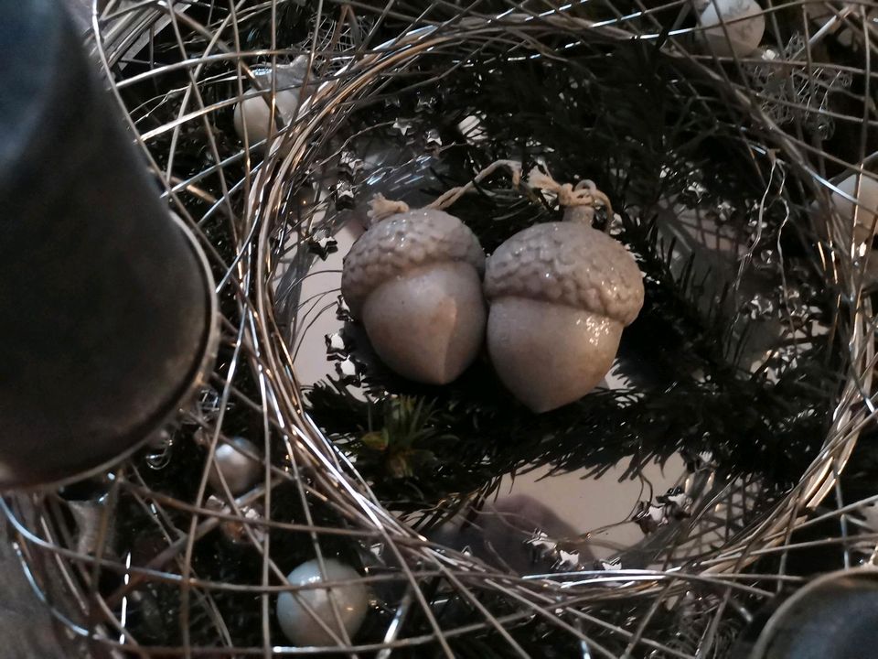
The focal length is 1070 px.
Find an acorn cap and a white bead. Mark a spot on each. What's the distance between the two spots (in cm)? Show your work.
Acorn cap: pixel (567, 271), depth ≈ 24.1 cm
White bead: pixel (322, 604), depth ≈ 22.3 cm
Gap across the image ≈ 8.8 cm
Depth gap = 24.1 − 22.3 = 1.8 cm
Total distance = √(gap across the image² + depth gap²) = √(8.8² + 1.8²) = 9.0 cm
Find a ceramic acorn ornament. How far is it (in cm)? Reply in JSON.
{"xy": [560, 302], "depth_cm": 24.2}
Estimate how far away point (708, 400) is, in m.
0.255
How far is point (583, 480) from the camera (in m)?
0.268
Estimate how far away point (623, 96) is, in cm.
27.7
